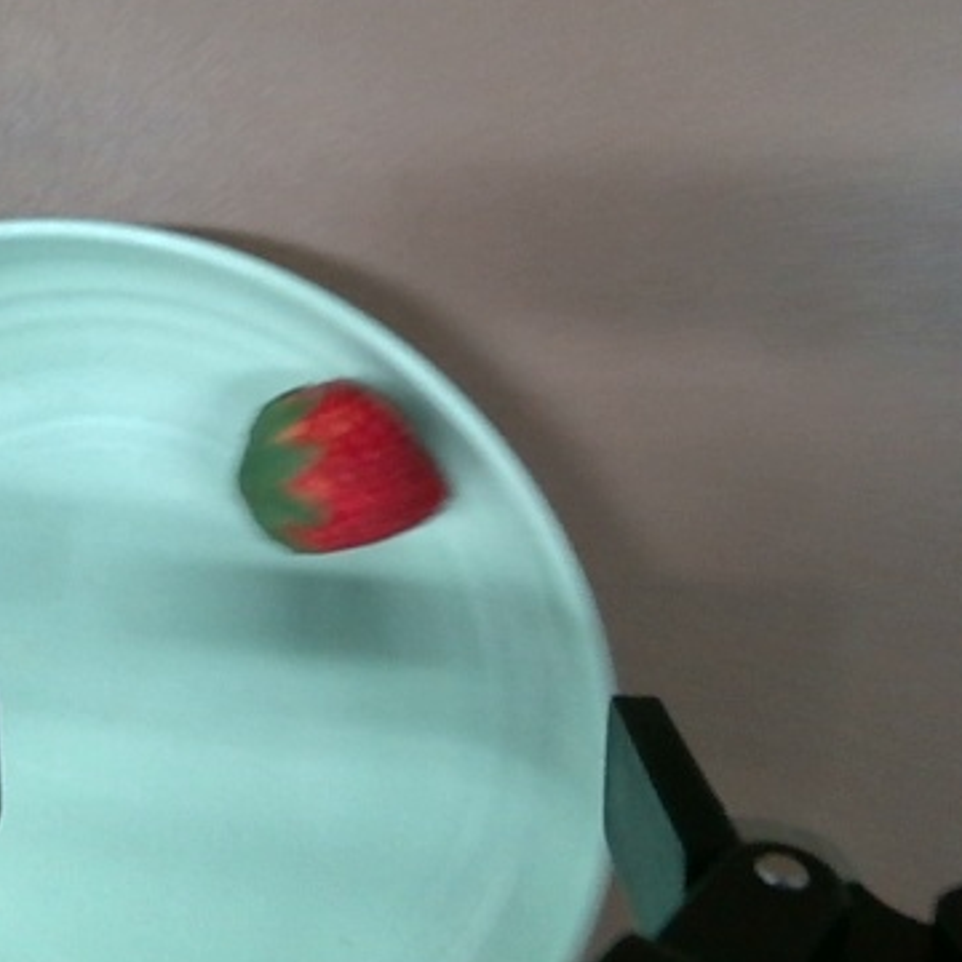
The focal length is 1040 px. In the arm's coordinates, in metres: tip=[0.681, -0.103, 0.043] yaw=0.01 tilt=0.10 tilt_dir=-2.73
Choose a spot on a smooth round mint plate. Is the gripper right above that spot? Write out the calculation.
Smooth round mint plate: pixel (297, 770)
Where the gripper would land: (336, 647)
Gap right in the picture ≈ -0.009 m
Gap up in the picture ≈ -0.027 m
Picture right, in the arm's axes = (cos(yaw), sin(yaw)) = (cos(0.01), sin(0.01)) = (1.000, 0.010)
Picture up, in the arm's axes = (-sin(yaw), cos(yaw)) = (-0.010, 1.000)
Move = gap right × picture right + gap up × picture up = -0.009 × (1.000, 0.010) + (-0.027) × (-0.010, 1.000) = (-0.009, -0.027) m
New position = tip + move = (0.681, -0.103) + (-0.009, -0.027) = (0.672, -0.130) m
Length of the move = √((-0.009)² + (-0.027)²) = 0.028 m
Lined up (within 0.02 m)? 0.028 ≥ 0.02, so no
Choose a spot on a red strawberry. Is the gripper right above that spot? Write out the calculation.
Red strawberry: pixel (340, 476)
Where the gripper would land: (336, 647)
Gap right in the picture ≈ 0.003 m
Gap up in the picture ≈ 0.041 m
Picture right, in the arm's axes = (cos(yaw), sin(yaw)) = (cos(0.01), sin(0.01)) = (1.000, 0.010)
Picture up, in the arm's axes = (-sin(yaw), cos(yaw)) = (-0.010, 1.000)
Move = gap right × picture right + gap up × picture up = 0.003 × (1.000, 0.010) + 0.041 × (-0.010, 1.000) = (0.003, 0.041) m
New position = tip + move = (0.681, -0.103) + (0.003, 0.041) = (0.684, -0.062) m
Length of the move = √(0.003² + 0.041²) = 0.041 m
Lined up (within 0.02 m)? 0.041 ≥ 0.02, so no
